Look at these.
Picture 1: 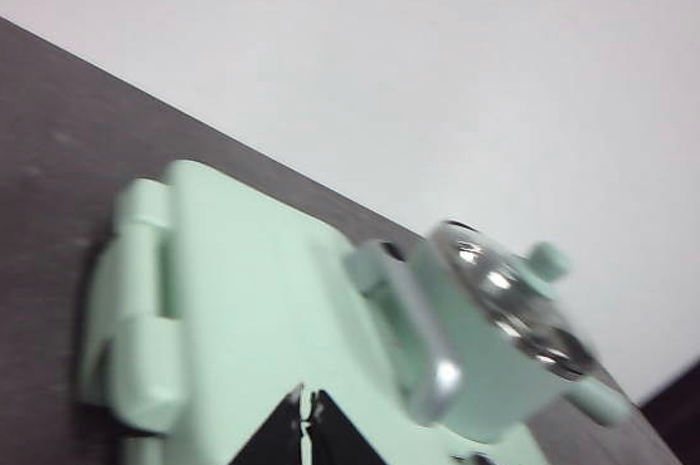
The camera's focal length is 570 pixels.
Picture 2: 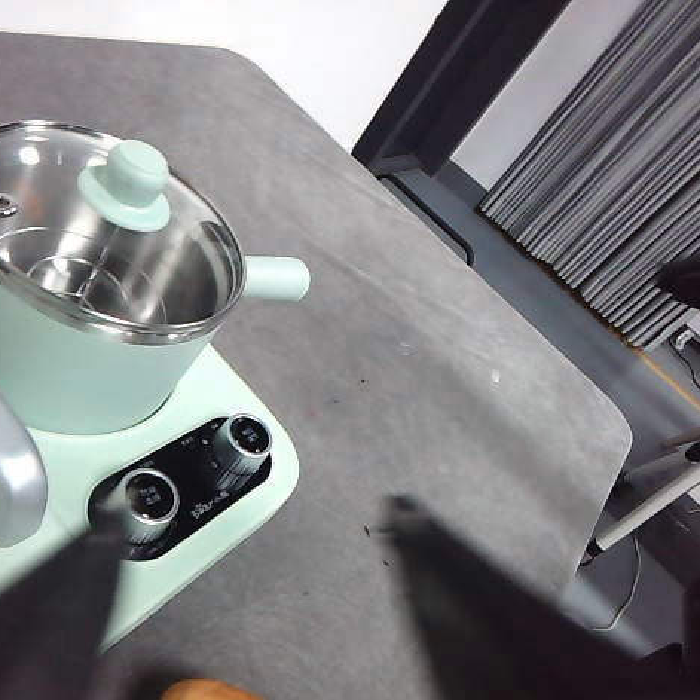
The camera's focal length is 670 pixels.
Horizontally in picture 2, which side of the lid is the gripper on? Right
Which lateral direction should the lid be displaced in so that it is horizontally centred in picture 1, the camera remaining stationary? Left
